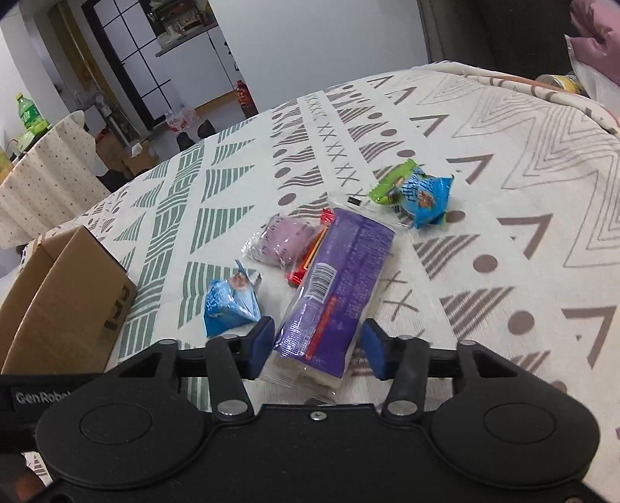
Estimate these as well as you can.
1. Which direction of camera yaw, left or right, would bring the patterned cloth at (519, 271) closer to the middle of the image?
right
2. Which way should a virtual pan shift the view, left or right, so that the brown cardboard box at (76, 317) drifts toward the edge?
right
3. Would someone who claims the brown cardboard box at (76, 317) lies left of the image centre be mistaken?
no
